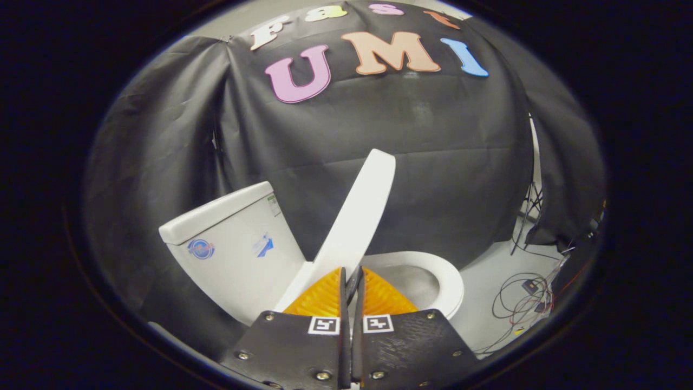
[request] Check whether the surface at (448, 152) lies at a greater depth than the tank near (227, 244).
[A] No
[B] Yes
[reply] B
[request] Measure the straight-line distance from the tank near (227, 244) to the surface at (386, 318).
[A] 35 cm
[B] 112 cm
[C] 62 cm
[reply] A
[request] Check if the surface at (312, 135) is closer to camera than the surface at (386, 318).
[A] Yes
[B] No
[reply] B
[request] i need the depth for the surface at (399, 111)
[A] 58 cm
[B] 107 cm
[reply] A
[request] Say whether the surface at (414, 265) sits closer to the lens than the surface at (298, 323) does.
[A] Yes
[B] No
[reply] B
